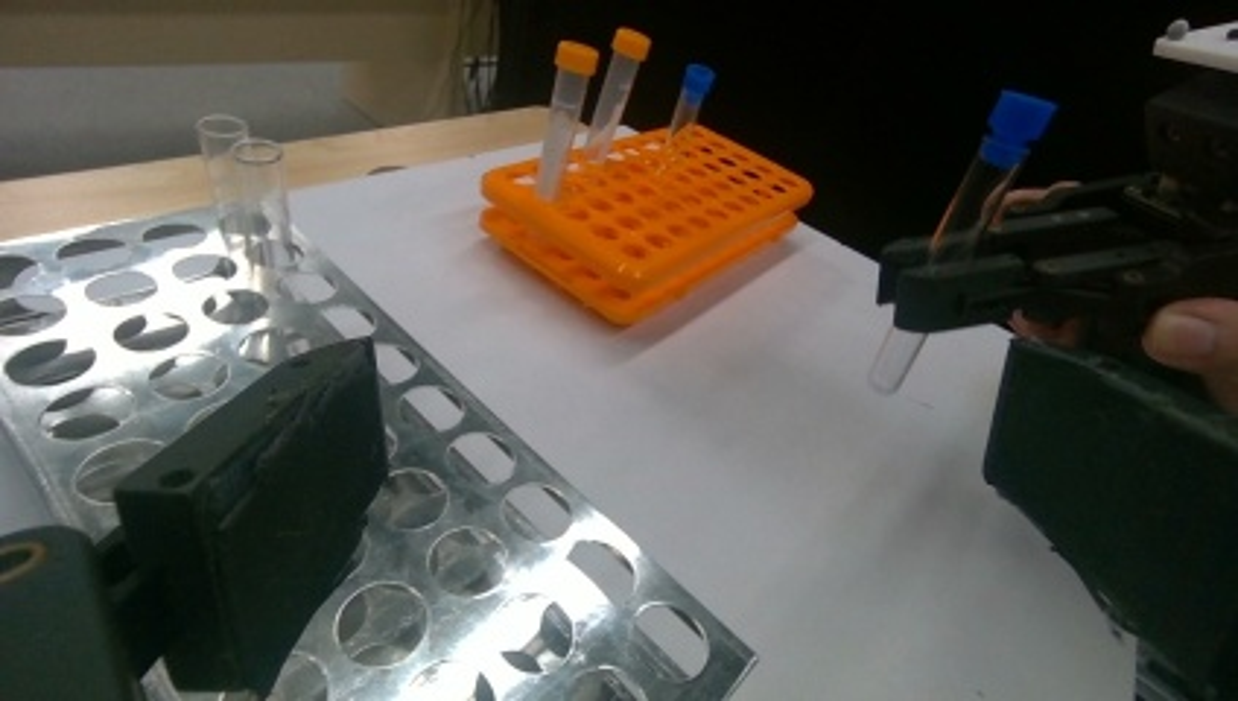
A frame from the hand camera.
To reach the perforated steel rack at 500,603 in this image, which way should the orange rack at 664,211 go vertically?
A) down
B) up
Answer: A
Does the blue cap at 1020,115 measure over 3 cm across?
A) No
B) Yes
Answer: A
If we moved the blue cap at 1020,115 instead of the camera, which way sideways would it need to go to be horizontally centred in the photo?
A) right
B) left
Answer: B
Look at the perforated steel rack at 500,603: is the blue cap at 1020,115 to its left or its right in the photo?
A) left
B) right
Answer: B
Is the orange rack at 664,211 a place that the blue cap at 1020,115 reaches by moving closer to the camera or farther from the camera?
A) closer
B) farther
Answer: B
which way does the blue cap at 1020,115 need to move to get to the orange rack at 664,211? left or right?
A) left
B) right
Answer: A
